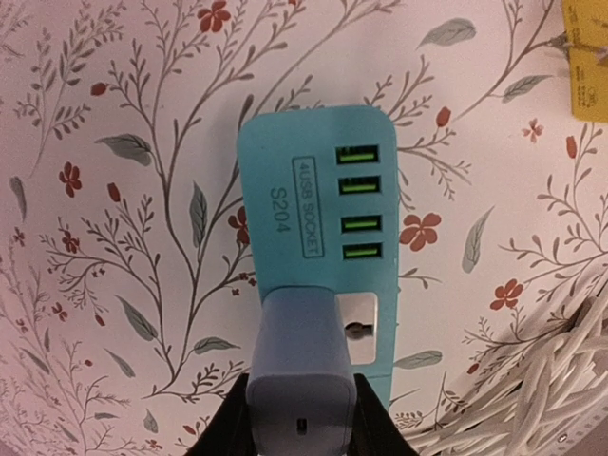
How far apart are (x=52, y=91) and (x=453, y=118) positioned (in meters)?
0.187

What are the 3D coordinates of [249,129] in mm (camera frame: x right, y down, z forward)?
(-16, -28, 94)

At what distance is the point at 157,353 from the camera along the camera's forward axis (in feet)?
0.542

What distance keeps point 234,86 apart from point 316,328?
0.306 ft

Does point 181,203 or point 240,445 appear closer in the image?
point 240,445

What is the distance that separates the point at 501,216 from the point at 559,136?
1.90 inches

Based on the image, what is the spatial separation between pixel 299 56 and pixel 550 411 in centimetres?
20.2

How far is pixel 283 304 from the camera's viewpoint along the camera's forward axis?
0.099m

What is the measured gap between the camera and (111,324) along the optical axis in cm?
16.2

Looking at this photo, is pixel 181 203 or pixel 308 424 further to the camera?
pixel 181 203

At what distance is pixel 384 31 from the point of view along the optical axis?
10.7 centimetres

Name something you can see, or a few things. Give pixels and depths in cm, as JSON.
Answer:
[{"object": "grey plug", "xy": [302, 351], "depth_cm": 7.8}, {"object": "USB ports", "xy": [359, 186], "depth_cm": 9.7}]

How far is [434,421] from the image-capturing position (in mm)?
170

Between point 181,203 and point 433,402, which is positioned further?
point 433,402

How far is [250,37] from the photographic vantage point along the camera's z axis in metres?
0.111

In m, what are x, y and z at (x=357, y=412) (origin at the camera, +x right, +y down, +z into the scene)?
(0.014, 0.049, 0.073)

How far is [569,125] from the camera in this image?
0.110 meters

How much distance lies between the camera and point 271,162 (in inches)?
3.79
